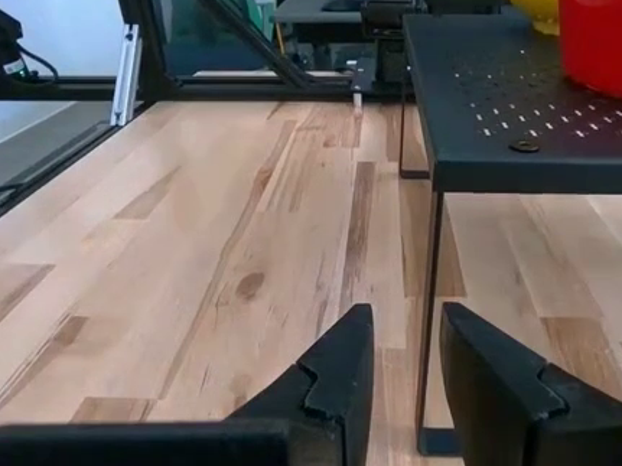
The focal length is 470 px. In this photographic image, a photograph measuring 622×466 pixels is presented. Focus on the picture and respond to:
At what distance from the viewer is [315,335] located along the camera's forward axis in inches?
11.67

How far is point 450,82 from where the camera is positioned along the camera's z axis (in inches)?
8.41

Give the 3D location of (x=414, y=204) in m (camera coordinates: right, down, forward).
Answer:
(0.098, -0.027, 0.433)

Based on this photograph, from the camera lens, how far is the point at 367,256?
36.7 cm

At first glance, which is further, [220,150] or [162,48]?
[162,48]

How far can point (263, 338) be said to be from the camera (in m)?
0.299

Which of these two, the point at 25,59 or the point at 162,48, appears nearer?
the point at 162,48

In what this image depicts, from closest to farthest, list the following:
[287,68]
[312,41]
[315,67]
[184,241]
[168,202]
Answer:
[184,241] → [168,202] → [287,68] → [315,67] → [312,41]

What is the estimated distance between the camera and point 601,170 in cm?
13.4

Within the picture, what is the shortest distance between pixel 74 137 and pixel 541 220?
0.559 metres

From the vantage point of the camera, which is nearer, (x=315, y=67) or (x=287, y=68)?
(x=287, y=68)

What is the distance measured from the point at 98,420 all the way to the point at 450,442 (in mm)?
184

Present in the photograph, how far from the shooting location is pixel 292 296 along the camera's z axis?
332mm

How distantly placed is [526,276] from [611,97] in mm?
169

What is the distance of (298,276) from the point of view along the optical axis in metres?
0.351

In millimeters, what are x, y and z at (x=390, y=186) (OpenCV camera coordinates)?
(80, -46, 465)

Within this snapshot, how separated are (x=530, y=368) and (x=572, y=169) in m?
0.091

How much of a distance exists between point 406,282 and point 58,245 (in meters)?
0.289

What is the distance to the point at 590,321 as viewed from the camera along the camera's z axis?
28.5 centimetres

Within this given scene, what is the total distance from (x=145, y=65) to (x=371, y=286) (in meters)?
0.558

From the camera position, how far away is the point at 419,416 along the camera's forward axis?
22.4 centimetres

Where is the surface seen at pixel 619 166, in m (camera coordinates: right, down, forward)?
(0.094, -0.020, 0.133)

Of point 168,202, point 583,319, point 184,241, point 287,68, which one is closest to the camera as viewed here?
point 583,319
